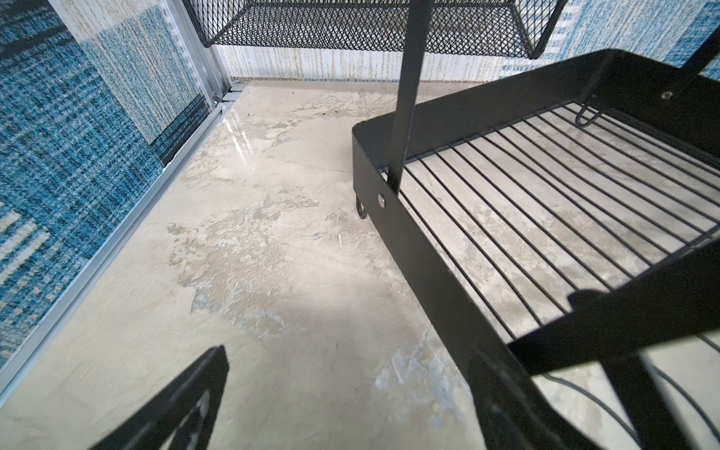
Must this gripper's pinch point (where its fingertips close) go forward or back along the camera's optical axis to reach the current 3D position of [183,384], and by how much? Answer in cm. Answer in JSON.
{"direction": "back", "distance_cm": 2.1}

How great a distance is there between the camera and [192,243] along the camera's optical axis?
21.4 centimetres

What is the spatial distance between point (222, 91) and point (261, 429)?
0.444 m

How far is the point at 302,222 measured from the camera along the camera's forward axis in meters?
0.222

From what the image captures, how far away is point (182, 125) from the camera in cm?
37.3

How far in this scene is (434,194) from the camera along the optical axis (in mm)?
218

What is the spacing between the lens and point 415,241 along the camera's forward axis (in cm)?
13.3

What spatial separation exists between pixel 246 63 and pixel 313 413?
17.63 inches

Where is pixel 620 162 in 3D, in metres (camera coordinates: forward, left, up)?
(0.231, -0.251, 0.048)

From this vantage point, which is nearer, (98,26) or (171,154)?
(98,26)

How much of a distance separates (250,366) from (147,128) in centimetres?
31.6

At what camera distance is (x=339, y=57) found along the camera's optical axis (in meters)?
0.367

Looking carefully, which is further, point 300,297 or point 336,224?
point 336,224

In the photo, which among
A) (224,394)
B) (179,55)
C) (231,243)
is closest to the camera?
(224,394)

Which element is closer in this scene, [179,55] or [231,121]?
[231,121]

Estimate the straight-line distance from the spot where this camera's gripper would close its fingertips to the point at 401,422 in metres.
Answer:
0.074

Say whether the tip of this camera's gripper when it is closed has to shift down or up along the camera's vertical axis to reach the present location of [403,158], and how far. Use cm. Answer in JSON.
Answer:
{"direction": "up", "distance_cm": 8.0}

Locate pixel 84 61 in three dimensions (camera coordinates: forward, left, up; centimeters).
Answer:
(24.6, 25.8, 14.4)

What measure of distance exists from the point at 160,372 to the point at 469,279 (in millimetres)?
205

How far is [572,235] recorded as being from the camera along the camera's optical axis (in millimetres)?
189

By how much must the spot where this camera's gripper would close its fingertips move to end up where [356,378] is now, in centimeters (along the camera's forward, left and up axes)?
(5.5, -0.5, -3.9)

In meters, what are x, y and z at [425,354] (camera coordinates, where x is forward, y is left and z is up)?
(0.155, -0.048, -0.079)

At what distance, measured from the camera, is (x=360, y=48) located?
11.93 inches

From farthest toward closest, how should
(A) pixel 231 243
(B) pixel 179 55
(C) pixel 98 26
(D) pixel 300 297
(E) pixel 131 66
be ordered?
(B) pixel 179 55, (E) pixel 131 66, (C) pixel 98 26, (A) pixel 231 243, (D) pixel 300 297

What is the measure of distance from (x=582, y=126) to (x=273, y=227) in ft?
1.079

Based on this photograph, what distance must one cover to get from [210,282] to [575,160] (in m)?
0.336

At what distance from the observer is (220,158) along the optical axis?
28.1 cm
